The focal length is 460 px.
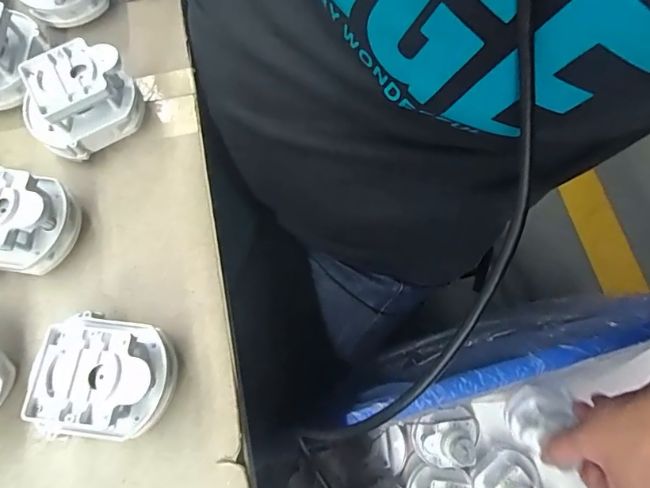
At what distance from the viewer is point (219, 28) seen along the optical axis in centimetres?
29.2

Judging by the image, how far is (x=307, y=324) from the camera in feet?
1.518

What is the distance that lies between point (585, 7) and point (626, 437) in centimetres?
33.6

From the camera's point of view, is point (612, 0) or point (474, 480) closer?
point (612, 0)

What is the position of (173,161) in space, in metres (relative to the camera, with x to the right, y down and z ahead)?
(-0.104, -0.057, 0.307)

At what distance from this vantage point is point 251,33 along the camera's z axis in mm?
273

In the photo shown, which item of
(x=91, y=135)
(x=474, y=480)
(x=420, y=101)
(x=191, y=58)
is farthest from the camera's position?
(x=474, y=480)

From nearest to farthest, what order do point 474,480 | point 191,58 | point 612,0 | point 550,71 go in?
point 612,0 < point 550,71 < point 191,58 < point 474,480

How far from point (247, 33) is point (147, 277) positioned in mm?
163

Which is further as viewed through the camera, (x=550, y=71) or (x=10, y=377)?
(x=10, y=377)

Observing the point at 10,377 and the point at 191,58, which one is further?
the point at 191,58

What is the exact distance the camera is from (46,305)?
0.282 m

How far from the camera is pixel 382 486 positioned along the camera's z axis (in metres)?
0.504

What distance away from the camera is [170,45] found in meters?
0.337

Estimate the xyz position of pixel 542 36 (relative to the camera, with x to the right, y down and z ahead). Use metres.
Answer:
(0.070, -0.067, 0.145)

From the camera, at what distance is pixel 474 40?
6.29 inches

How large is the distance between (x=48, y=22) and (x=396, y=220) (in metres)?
0.300

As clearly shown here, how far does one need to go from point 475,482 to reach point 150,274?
0.420 meters

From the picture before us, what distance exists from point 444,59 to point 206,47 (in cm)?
19.7

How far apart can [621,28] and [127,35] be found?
1.082ft

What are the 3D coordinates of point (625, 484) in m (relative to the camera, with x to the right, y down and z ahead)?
(0.223, 0.178, 0.359)

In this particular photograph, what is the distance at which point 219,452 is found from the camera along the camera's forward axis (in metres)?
0.254

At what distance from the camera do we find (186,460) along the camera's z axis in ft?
0.838
